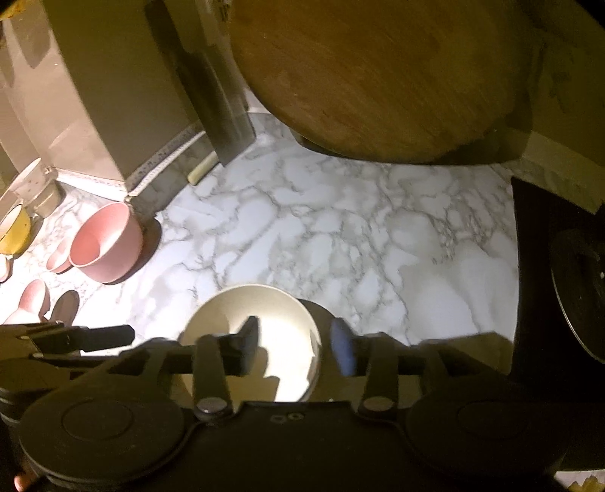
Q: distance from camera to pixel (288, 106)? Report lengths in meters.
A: 0.351 m
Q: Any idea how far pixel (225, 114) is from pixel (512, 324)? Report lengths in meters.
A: 0.497 m
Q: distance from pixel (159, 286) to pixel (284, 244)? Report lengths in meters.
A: 0.163 m
